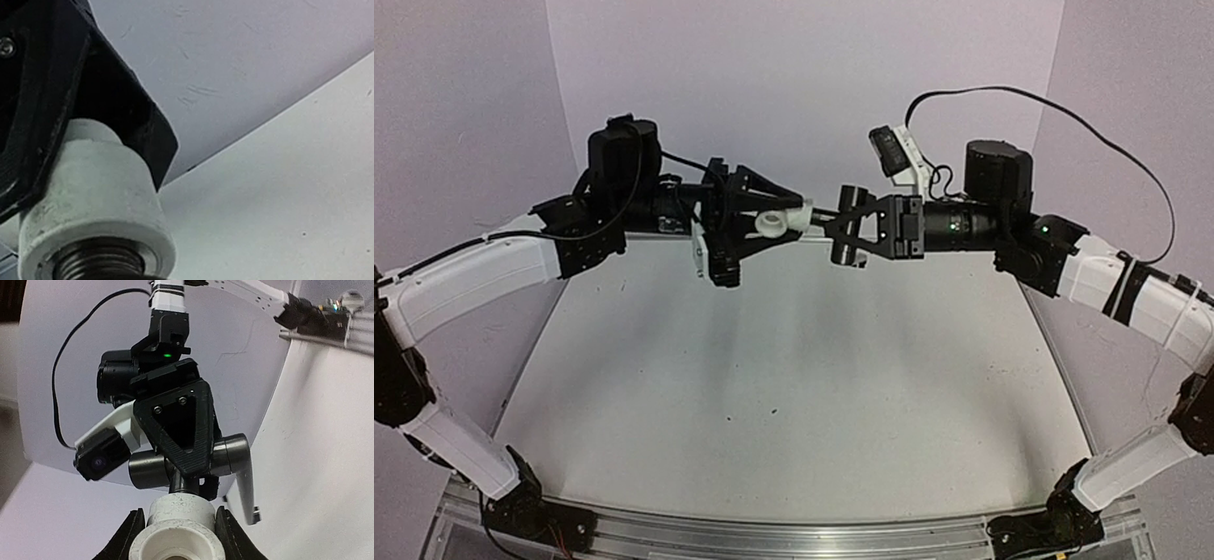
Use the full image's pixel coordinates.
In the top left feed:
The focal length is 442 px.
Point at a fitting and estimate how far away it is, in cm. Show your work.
Location: (100, 196)
Opposite edges: (20, 215), (157, 192)
Size in pixels = sqrt((157 - 20)^2 + (215 - 192)^2) = 139 px
Actual size ≈ 3.3 cm
Depth = focal length * actual size / size in pixels = 442 * 3.3 / 139 = 10.5 cm
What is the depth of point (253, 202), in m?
0.638
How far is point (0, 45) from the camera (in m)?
0.141
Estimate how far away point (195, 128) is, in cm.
77.1
